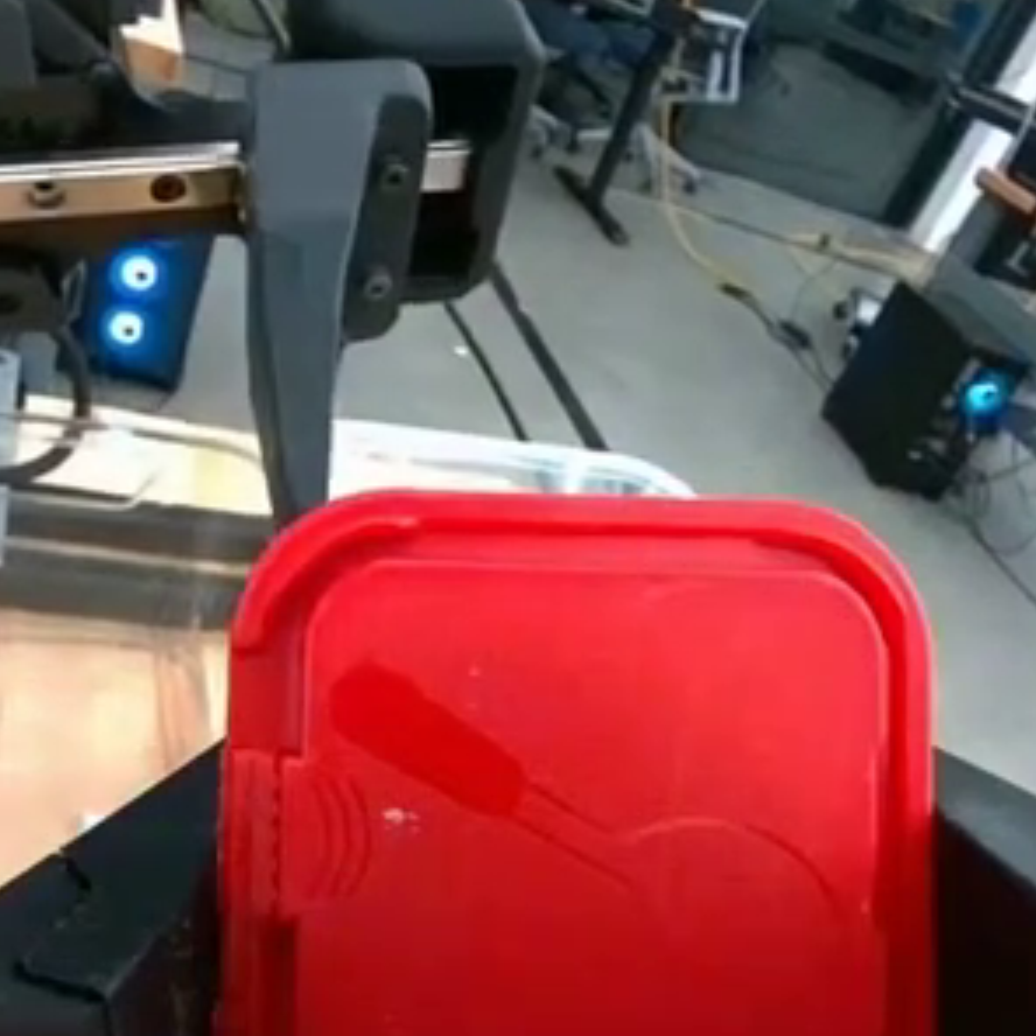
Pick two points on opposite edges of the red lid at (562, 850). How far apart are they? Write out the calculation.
Real size ≈ 4.8 cm
Opposite edges: (222, 850), (929, 850)
Size in pixels = 929 − 222 = 707 px
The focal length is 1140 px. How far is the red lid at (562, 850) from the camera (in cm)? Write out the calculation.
Distance = focal length × real size / size in pixels = 1140 × 4.8 / 707 = 7.7 cm
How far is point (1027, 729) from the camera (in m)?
2.488
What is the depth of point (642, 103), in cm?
443.0
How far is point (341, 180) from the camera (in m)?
0.174
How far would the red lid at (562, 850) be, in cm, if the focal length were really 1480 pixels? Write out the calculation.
Distance = focal length × real size / size in pixels = 1480 × 4.8 / 707 = 10.0 cm
